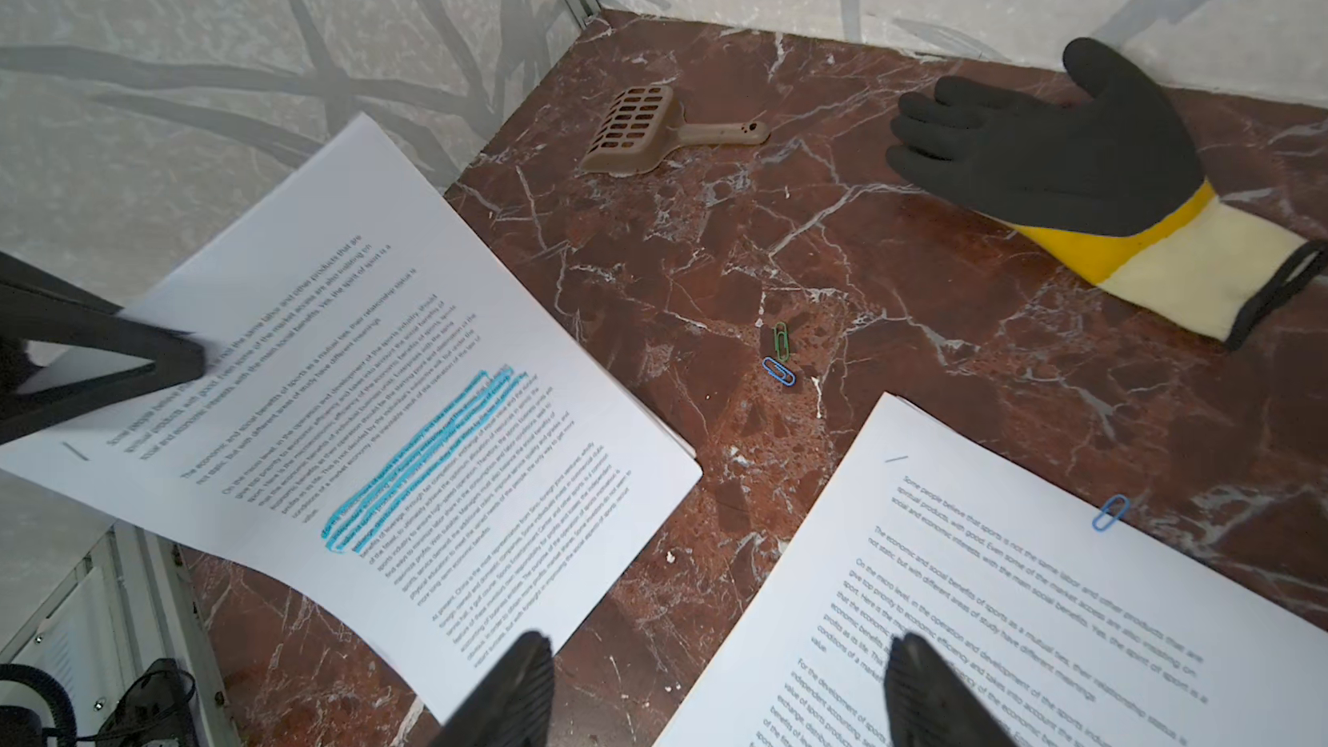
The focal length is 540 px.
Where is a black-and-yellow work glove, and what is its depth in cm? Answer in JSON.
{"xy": [1046, 146], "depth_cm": 32.9}
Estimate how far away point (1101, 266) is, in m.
0.309
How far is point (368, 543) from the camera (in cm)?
30.3
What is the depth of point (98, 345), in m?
0.216
